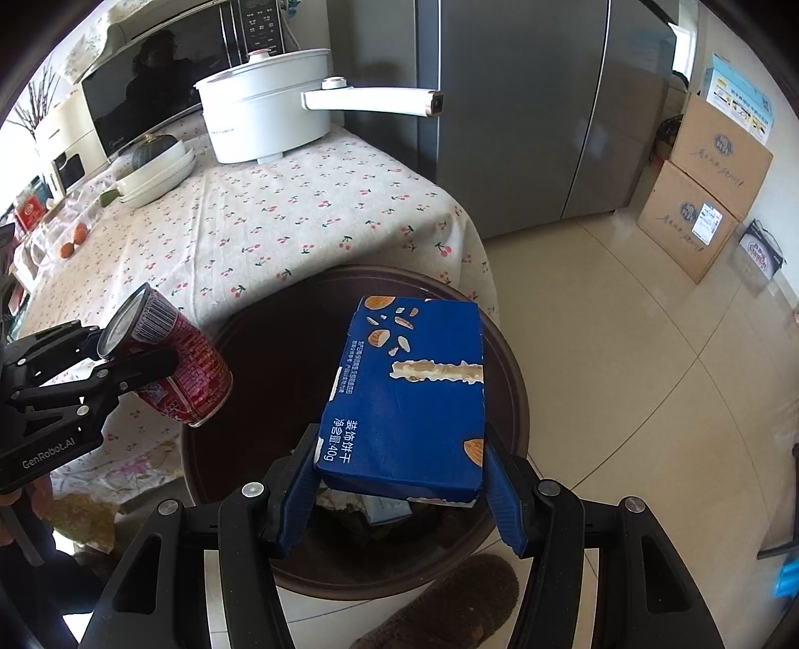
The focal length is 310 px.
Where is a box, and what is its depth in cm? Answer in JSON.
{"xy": [400, 431], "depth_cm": 10.4}
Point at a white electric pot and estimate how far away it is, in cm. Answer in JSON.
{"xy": [264, 107], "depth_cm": 30.7}
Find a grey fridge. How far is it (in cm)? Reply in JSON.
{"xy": [545, 127], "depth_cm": 43.9}
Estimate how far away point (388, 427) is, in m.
0.10
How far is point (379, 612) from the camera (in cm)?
32.7
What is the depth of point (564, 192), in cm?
61.7
